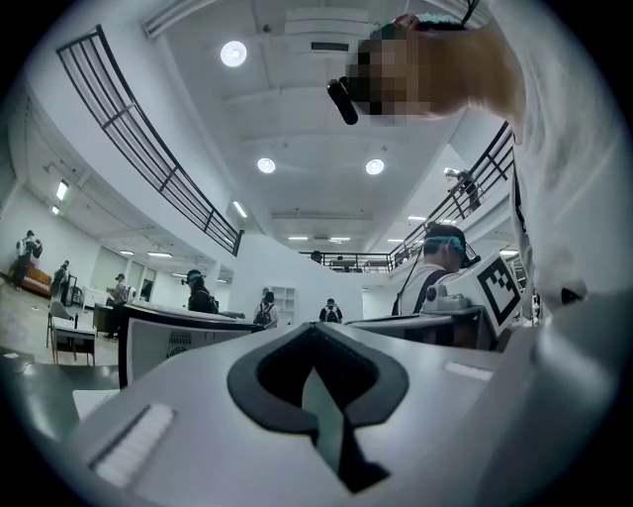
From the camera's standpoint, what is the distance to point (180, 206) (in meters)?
2.609

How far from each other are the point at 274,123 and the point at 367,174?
3542 mm

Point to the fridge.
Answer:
(167, 343)

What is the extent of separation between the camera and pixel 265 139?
3.928 m

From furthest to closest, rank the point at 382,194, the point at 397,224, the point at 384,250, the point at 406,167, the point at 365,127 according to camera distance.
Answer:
the point at 384,250, the point at 397,224, the point at 382,194, the point at 406,167, the point at 365,127

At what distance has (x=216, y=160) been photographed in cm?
357.7

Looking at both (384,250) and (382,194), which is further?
(384,250)

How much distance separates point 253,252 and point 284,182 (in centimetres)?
295.3

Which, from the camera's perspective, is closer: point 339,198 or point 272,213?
point 339,198

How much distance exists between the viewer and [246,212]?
6.279 m

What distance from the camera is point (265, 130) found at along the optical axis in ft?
12.019

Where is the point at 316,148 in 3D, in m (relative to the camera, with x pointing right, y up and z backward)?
(0.146, 3.242, -4.226)

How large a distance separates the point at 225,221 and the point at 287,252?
7.320 feet

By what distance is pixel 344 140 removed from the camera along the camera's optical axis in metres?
3.901

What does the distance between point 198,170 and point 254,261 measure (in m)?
3.109

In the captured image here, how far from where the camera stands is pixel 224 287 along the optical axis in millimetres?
5996

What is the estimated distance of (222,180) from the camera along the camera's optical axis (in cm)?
408.5

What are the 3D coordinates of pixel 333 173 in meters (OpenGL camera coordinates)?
(0.777, 2.760, -5.060)
